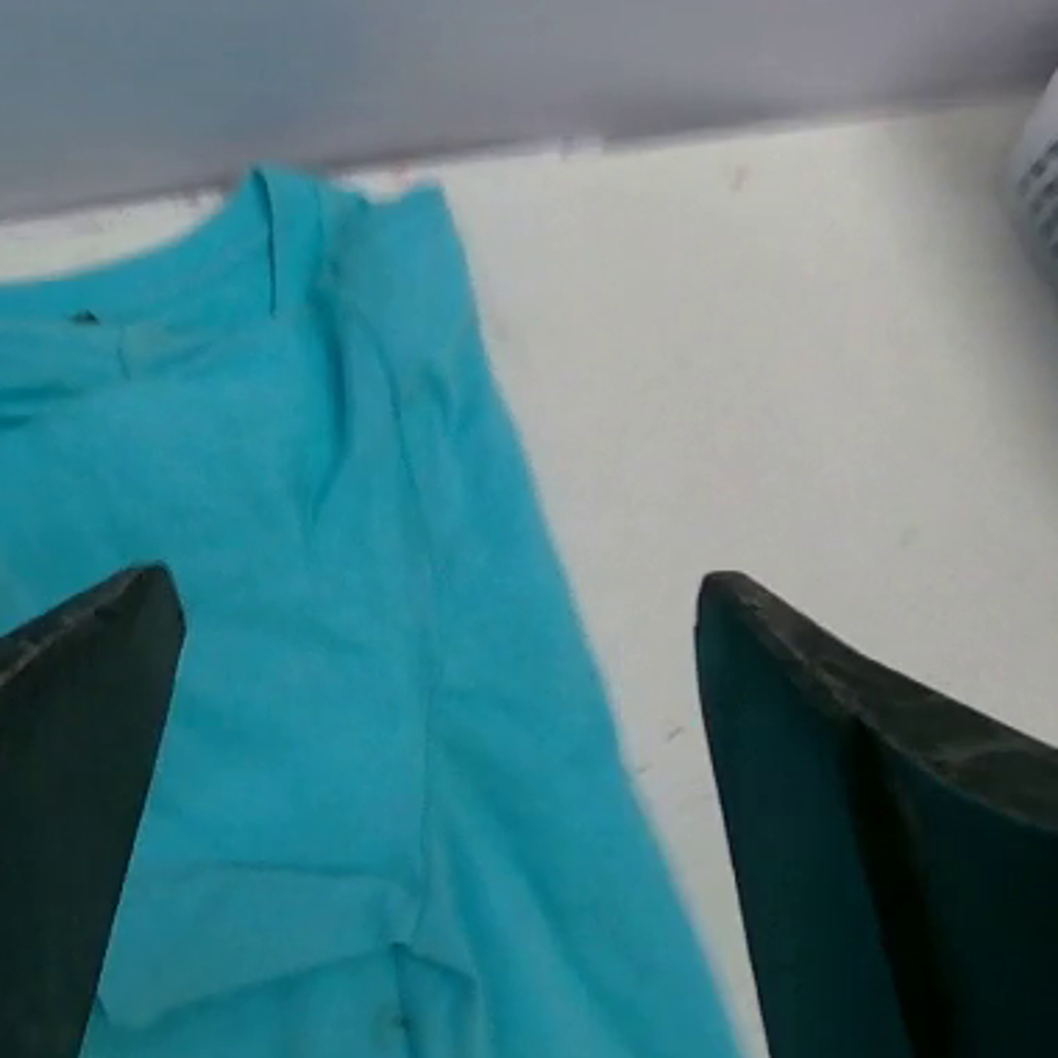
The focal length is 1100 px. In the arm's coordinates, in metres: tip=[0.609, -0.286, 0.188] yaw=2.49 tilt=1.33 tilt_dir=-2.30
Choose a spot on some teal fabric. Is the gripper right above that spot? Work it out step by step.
Teal fabric: pixel (399, 911)
Where the gripper would land: (284, 781)
Error right in the picture ≈ 0.033 m
Error up in the picture ≈ -0.032 m
Picture right, in the arm's axes = (cos(yaw), sin(yaw)) = (cos(2.49), sin(2.49)) = (-0.795, 0.606)
Picture up, in the arm's axes = (-sin(yaw), cos(yaw)) = (-0.606, -0.795)
Move = error right × picture right + error up × picture up = 0.033 × (-0.795, 0.606) + (-0.032) × (-0.606, -0.795) = (-0.007, 0.045) m
New position = tip + move = (0.609, -0.286) + (-0.007, 0.045) = (0.602, -0.241) m
Distance to move = √((-0.007)² + 0.045²) = 0.046 m
Lined up (within 0.02 m)? 0.046 ≥ 0.02, so no
